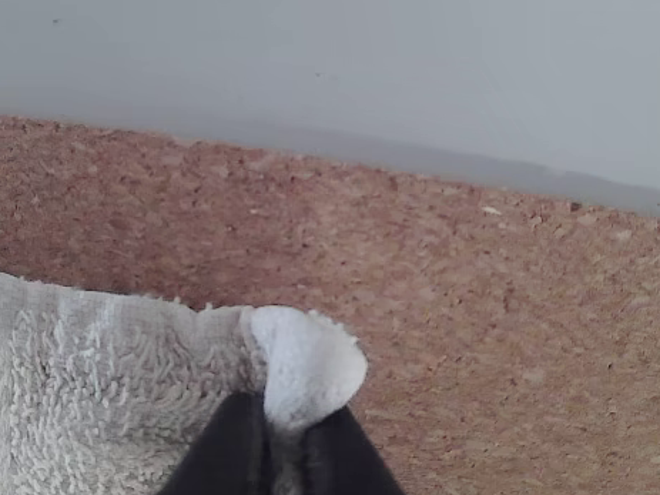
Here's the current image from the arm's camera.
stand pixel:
Not in the image.
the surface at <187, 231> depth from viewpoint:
4.2 in.
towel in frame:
Yes.
